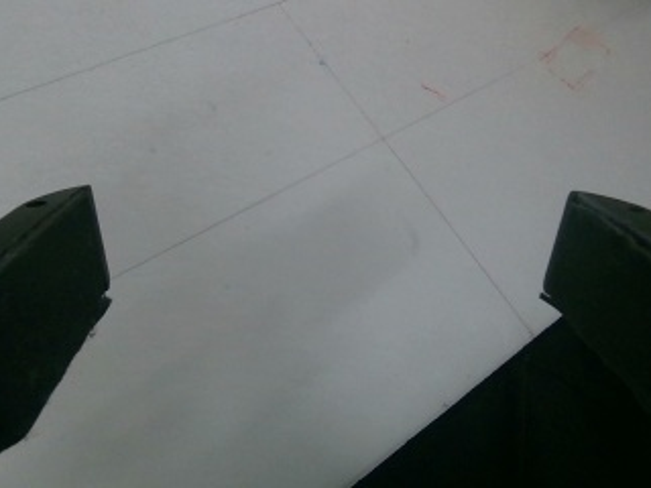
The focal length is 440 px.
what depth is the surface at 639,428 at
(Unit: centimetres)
18.1 cm
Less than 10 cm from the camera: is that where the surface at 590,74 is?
no
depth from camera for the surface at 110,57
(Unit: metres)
0.193 m
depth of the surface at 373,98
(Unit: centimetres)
21.5 cm
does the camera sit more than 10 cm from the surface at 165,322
yes
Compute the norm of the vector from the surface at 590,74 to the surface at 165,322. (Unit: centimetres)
25.8 cm
